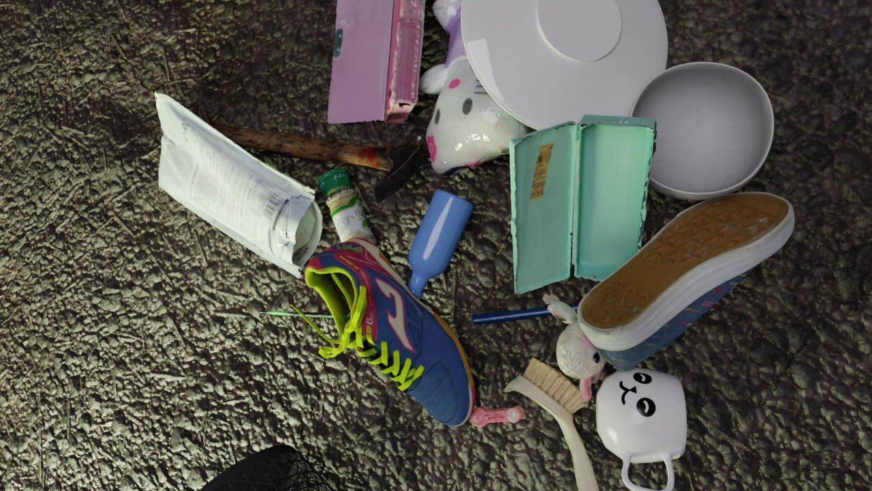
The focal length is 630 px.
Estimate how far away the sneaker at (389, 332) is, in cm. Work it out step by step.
Edges: (312, 257), (464, 423)
Physical span across the line of sight ≈ 24.4 cm
Span in pixels = √((464 - 312)² + (423 - 257)²) = 225 px
Depth = focal length · physical span / span in pixels = 630 · 24.4 / 225 = 68.3 cm
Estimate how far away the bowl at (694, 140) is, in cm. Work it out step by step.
Edges: (631, 112), (773, 112)
Physical span across the line of sight ≈ 14.1 cm
Span in pixels = 773 - 631 = 142 px
Depth = focal length · physical span / span in pixels = 630 · 14.1 / 142 = 62.6 cm
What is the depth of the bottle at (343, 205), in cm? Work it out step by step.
Edges: (343, 168), (372, 243)
Physical span across the line of sight ≈ 9.7 cm
Span in pixels = √((372 - 343)² + (243 - 168)²) = 80 px
Depth = focal length · physical span / span in pixels = 630 · 9.7 / 80 = 76.4 cm
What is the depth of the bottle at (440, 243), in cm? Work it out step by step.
Edges: (456, 195), (412, 293)
Physical span across the line of sight ≈ 12.2 cm
Span in pixels = √((456 - 412)² + (293 - 195)²) = 107 px
Depth = focal length · physical span / span in pixels = 630 · 12.2 / 107 = 71.8 cm
